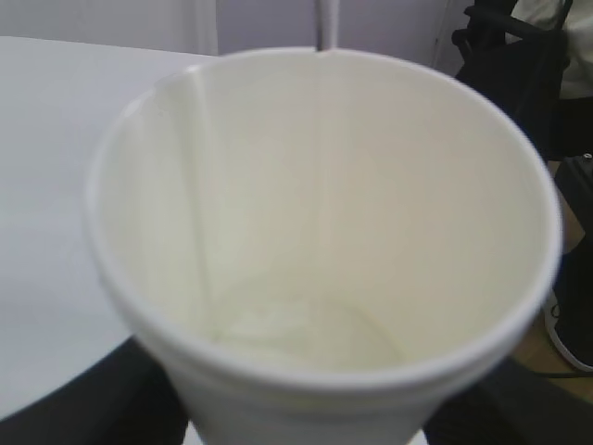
depth reading for the spot at [8, 344] (millimeters) ... 271
direct distance the spot at [8, 344]–the spot at [112, 336] (millimeters) ... 58
the spot at [283, 144] distance from viewpoint (millimeters) ... 118
range offset the spot at [246, 15] behind the spot at [112, 336] (millimeters) ... 1158
the spot at [138, 423] distance from viewpoint (millimeters) ... 73
distance camera to the spot at [114, 363] (millimeters) ... 75
the spot at [4, 140] depth (millimeters) ... 443
